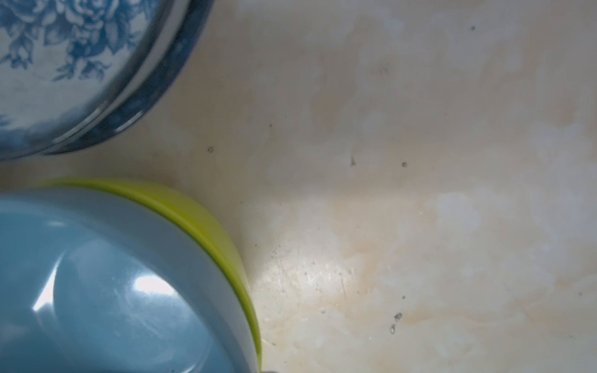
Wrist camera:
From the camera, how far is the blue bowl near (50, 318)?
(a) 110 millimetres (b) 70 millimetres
(a) 110 millimetres
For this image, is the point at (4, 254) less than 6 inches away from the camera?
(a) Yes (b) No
(a) Yes
